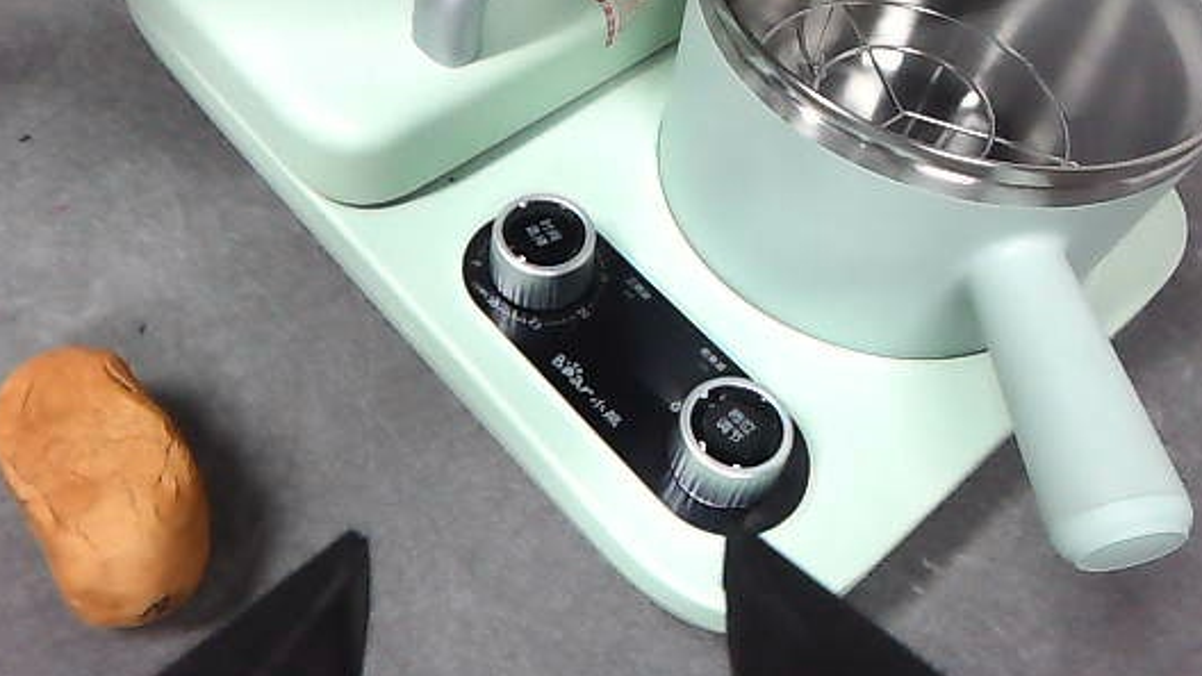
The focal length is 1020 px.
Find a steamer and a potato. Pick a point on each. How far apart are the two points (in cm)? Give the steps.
Steamer: at (822, 231), depth ≈ 29.5 cm
Potato: at (101, 483), depth ≈ 30.1 cm
Gap in the image plane ≈ 22.2 cm
Depth gap = 30.1 − 29.5 = 0.6 cm
Straight-line distance = √(gap in the image plane² + depth gap²) = √(22.2² + 0.6²) = 22.2 cm
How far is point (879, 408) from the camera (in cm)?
32.2
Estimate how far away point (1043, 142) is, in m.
0.345
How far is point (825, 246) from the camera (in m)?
0.299
